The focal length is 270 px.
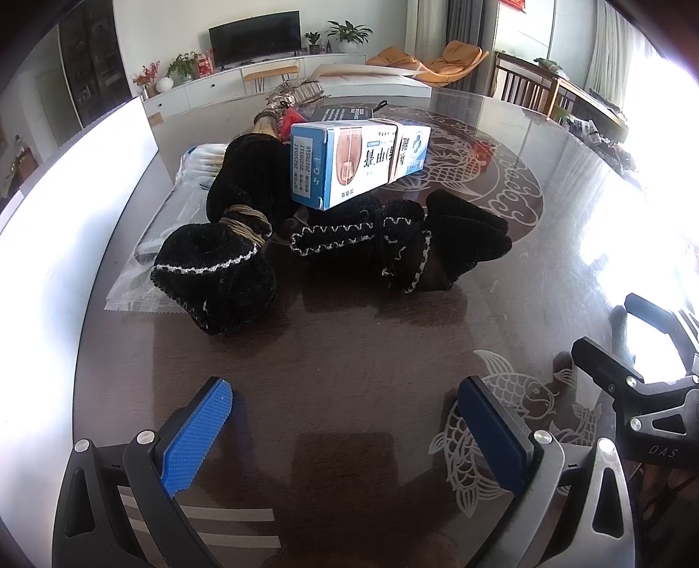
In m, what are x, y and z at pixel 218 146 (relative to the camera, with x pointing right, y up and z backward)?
(-0.097, 0.125, -0.168)

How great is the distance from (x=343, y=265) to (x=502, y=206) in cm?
17.1

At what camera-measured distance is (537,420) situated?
11.2 centimetres

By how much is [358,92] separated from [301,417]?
52.7cm

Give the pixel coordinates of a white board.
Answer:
[66,210]

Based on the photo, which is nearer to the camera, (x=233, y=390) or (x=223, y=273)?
(x=223, y=273)

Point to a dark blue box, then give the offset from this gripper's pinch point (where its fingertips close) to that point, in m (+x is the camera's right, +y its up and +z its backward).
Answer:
(345, 114), offset (0.003, 0.230, -0.096)

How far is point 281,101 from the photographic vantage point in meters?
0.29

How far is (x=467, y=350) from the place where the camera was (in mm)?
136

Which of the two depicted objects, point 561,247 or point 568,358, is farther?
point 561,247

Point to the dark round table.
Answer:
(350, 358)

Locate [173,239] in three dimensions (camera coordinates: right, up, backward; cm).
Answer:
(-7.4, 2.9, -9.9)

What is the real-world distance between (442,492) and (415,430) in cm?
3.5

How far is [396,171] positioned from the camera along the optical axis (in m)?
0.18

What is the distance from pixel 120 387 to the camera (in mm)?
122

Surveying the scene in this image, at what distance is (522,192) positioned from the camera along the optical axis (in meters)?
0.23

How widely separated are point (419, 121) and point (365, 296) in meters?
0.32

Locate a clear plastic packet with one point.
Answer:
(149, 245)

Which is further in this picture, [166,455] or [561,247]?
[561,247]

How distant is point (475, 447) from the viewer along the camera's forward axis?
0.356 feet

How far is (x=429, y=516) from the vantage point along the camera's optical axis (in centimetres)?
9.2
